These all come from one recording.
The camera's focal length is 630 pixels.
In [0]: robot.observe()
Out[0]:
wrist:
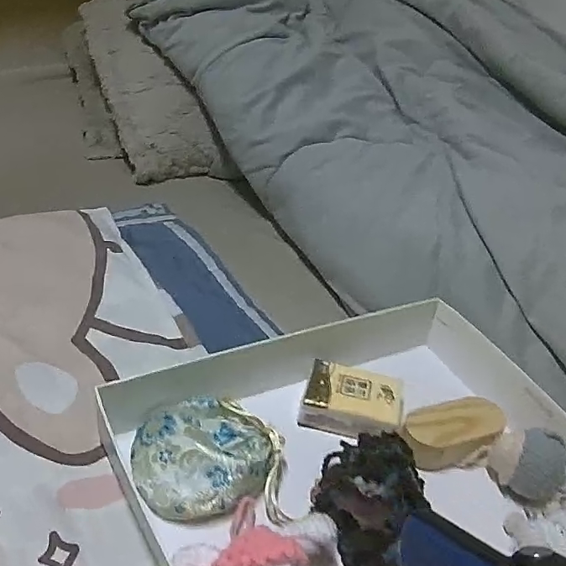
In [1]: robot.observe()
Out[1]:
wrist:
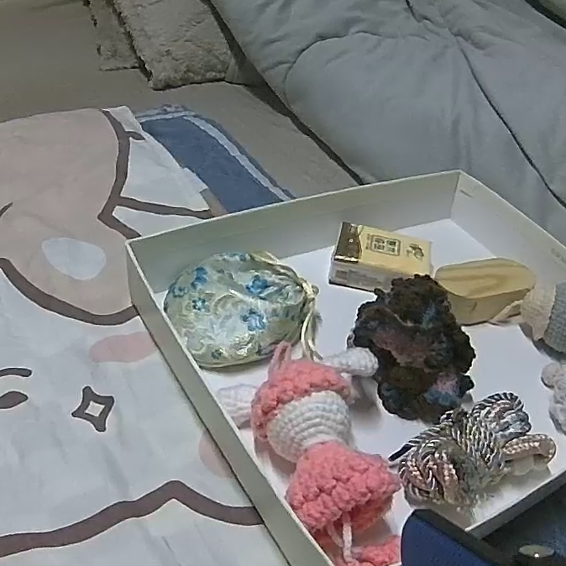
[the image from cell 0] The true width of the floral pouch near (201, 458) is 10.2 centimeters.
